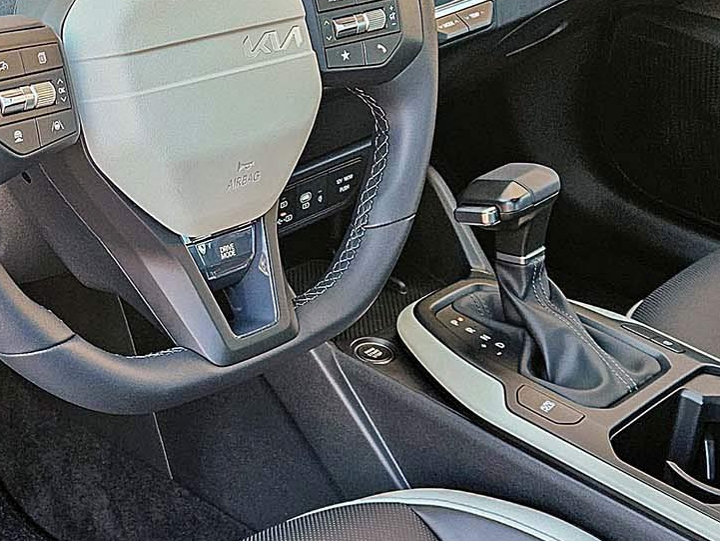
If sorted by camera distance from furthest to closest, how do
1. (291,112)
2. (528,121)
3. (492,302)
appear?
(528,121), (492,302), (291,112)

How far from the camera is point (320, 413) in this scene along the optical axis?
1580 millimetres

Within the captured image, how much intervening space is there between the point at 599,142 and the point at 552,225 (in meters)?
0.15

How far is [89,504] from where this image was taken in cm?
194

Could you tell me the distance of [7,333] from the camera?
0.99 m

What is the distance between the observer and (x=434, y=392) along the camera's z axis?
4.89 ft

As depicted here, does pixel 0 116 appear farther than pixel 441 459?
No

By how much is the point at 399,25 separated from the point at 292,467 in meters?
0.64

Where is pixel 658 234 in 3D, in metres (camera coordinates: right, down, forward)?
(0.45, -0.06, 2.34)

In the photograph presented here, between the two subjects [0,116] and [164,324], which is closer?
[0,116]

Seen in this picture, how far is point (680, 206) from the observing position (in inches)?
91.8

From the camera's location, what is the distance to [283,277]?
3.74 ft

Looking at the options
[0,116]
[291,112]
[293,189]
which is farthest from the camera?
[293,189]

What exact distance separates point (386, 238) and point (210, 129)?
24 cm

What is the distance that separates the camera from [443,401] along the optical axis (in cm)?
148

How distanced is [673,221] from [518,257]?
89 centimetres

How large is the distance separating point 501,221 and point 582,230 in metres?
0.98

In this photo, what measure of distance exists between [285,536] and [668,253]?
121 cm

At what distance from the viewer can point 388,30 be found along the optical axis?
46.4 inches

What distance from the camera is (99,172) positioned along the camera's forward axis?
1019 millimetres

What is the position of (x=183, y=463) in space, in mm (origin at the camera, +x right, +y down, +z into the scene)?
(-218, 237, 1828)

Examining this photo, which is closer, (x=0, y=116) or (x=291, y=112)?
(x=0, y=116)

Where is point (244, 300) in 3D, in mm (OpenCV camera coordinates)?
(-90, 23, 1153)
